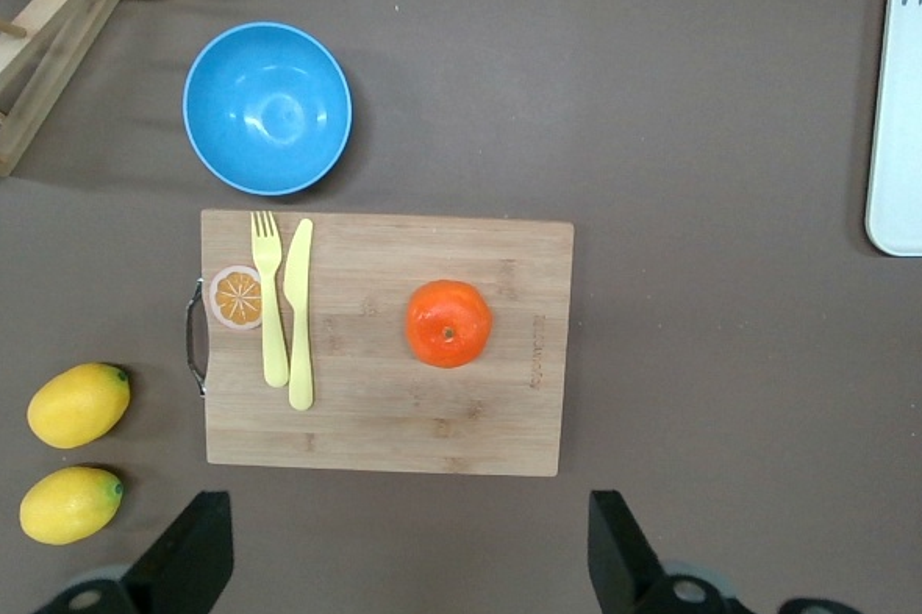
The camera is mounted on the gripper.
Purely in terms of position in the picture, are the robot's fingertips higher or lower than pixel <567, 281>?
lower
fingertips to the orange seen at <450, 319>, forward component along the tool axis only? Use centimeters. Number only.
32.4
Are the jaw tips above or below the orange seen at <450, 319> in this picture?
below
